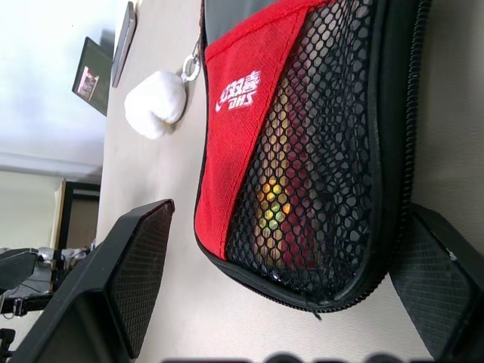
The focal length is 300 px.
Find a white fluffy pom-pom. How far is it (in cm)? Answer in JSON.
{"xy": [155, 102], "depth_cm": 26.7}
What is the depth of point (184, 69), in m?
0.281
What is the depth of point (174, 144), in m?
0.283
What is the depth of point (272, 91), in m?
0.121
